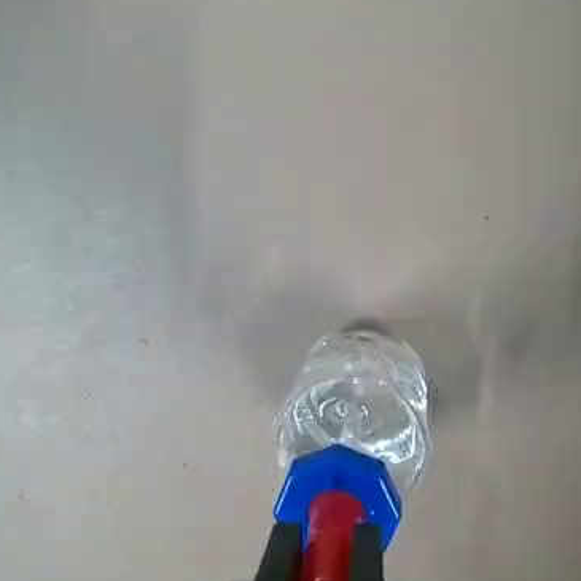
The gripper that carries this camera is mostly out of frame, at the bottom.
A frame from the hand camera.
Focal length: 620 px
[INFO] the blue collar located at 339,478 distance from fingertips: 2 cm
